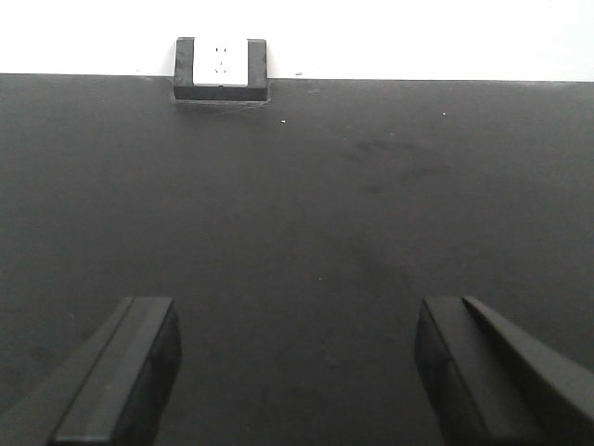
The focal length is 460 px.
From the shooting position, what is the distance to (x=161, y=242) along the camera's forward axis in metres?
0.486

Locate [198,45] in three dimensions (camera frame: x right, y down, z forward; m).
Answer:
(-0.157, -0.259, 0.735)

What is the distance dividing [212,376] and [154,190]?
0.259 metres

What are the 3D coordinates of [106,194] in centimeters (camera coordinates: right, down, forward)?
(-22.3, -1.5, 54.1)

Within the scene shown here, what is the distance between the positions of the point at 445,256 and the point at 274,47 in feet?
1.540

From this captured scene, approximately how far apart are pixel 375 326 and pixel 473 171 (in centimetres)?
30.1

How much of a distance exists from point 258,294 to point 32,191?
30.5 cm

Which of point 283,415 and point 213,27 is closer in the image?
point 283,415

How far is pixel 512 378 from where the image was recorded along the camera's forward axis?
0.087 meters

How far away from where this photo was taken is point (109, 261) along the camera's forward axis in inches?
18.13

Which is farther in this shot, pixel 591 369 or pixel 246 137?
pixel 246 137

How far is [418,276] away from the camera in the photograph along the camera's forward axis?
0.464 m

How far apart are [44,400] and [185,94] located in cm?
68.9

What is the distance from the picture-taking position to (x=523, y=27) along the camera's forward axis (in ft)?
2.545

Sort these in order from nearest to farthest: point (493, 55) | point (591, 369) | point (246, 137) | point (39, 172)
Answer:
1. point (591, 369)
2. point (39, 172)
3. point (246, 137)
4. point (493, 55)

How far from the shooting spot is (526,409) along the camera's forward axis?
0.080m

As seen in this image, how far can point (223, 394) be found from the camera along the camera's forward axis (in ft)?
1.180

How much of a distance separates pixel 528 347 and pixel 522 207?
1.709 ft

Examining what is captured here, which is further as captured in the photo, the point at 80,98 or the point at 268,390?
the point at 80,98

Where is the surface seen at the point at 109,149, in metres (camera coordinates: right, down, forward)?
(-0.249, -0.078, 0.614)

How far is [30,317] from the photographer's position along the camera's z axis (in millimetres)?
406

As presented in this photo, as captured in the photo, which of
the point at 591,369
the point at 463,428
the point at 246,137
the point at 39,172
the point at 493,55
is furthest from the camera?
the point at 493,55

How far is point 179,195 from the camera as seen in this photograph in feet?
1.793
